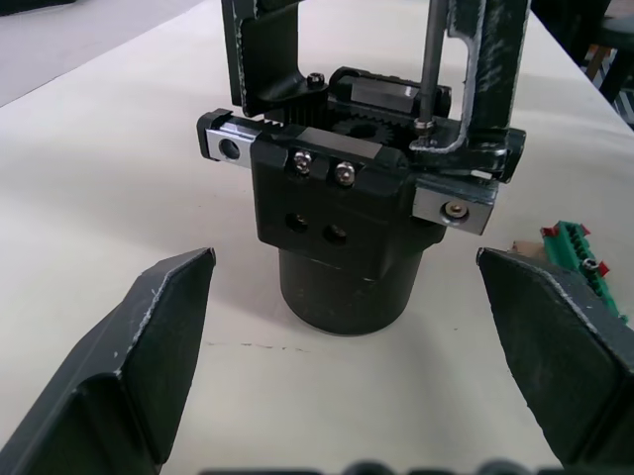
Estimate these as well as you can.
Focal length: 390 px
Guess how far pixel (287, 214) is from the lens.
A) 401 millimeters B) 193 millimeters C) 93 millimeters D) 831 millimeters
C)
Guess how far pixel (354, 232) is from the lens.
A) 185 millimeters B) 42 millimeters C) 88 millimeters D) 20 millimeters
C)
Guess how far pixel (355, 71) is from the lens.
A) 119 millimeters B) 252 millimeters
A)
Guess how far pixel (310, 216) is from the lens.
A) 275 millimeters B) 158 millimeters C) 90 millimeters
C)
Guess how far pixel (567, 240) is from the lens.
A) 141 millimeters B) 76 millimeters
A)
Guess how far pixel (511, 347) is from the lens.
A) 174 millimeters B) 58 millimeters C) 84 millimeters D) 121 millimeters
C)
From this vantage point, how far off is pixel (184, 276)?
A) 24 millimeters B) 84 millimeters C) 157 millimeters D) 45 millimeters
B)
need distance pixel (287, 214) to pixel (354, 232)
A) 29 millimeters B) 17 millimeters C) 49 millimeters D) 83 millimeters
B)
